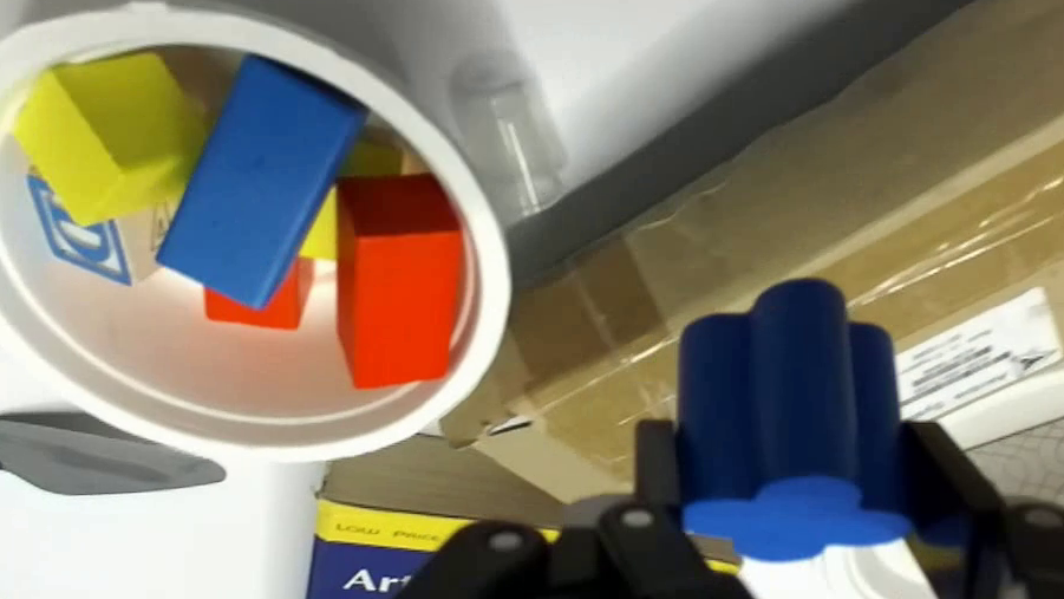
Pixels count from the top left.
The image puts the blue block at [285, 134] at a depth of two hundred twenty-four millimetres.
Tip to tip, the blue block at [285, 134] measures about sixty-four millimetres.
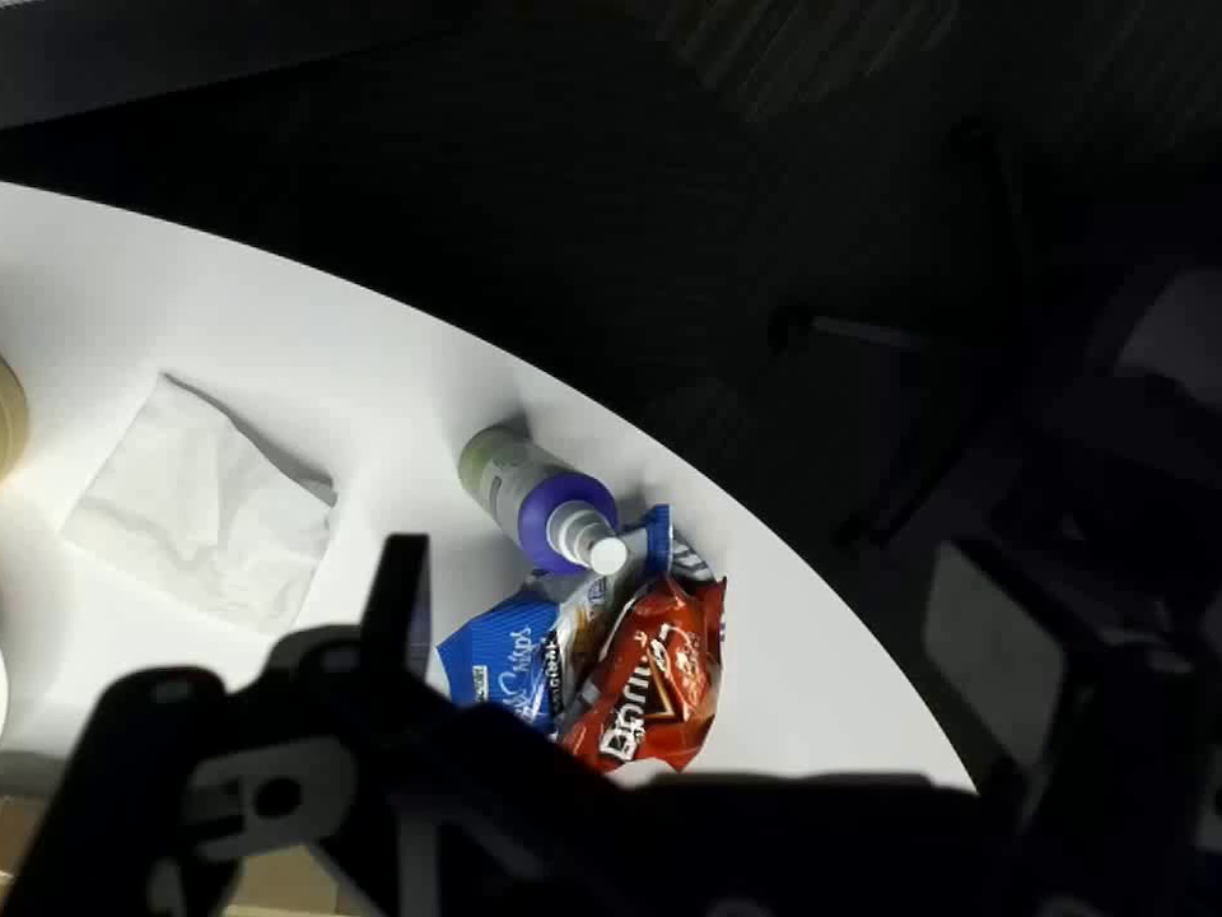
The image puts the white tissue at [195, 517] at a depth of five hundred twenty-eight millimetres.
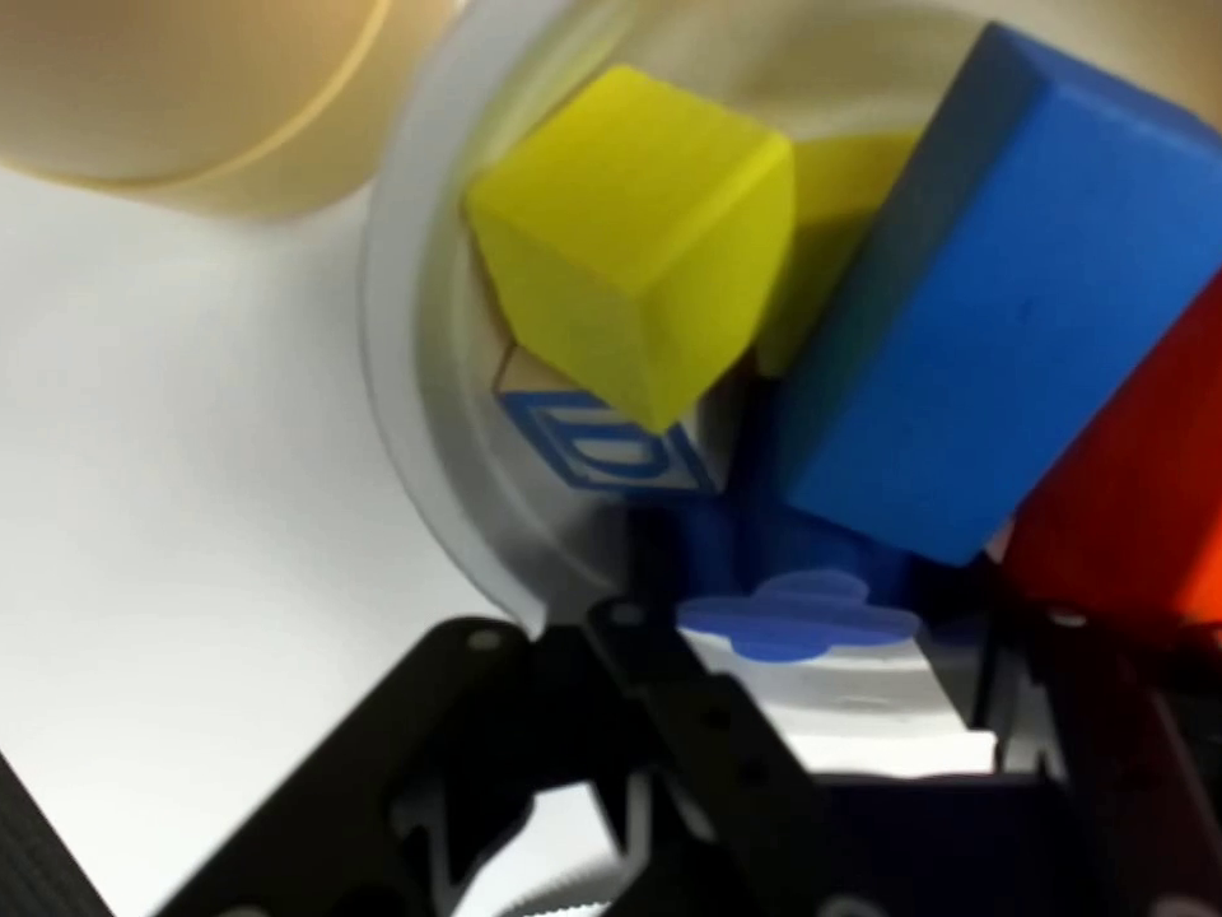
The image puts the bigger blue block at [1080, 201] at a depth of one hundred one millimetres.
